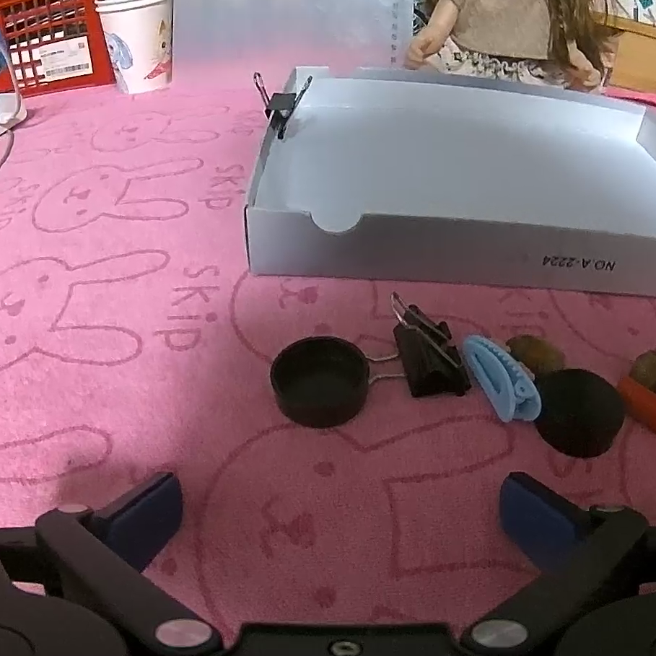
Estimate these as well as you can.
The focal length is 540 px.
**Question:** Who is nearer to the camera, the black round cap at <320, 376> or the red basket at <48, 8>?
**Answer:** the black round cap

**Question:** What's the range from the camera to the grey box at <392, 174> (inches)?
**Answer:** around 12 in

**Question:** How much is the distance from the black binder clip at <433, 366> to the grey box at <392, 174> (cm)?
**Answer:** around 16 cm

